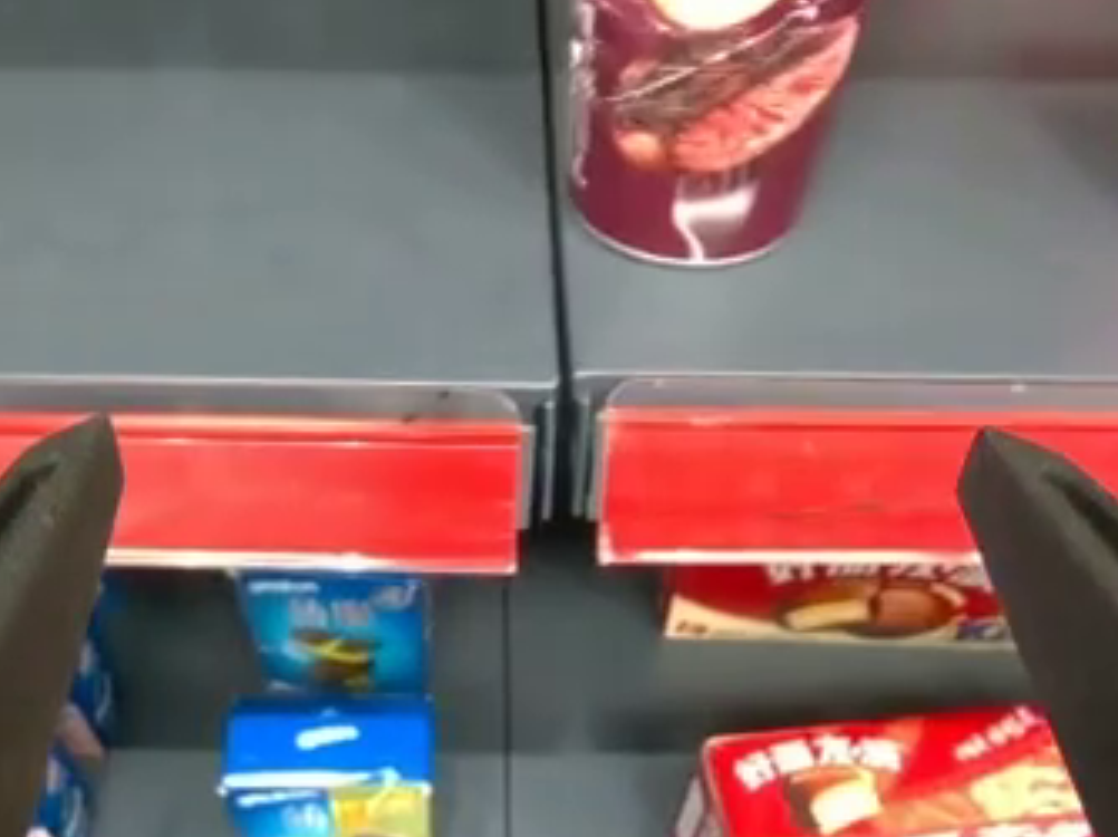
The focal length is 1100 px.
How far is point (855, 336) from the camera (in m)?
0.266
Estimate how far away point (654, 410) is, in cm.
25.5
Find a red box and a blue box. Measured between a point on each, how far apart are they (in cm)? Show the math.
Red box: pixel (851, 815), depth ≈ 48.7 cm
Blue box: pixel (323, 754), depth ≈ 44.8 cm
Offset across the image ≈ 23.2 cm
Depth offset = 48.7 − 44.8 = 3.9 cm
Straight-line distance = √(offset across the image² + depth offset²) = √(23.2² + 3.9²) = 23.5 cm
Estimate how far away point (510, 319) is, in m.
0.268
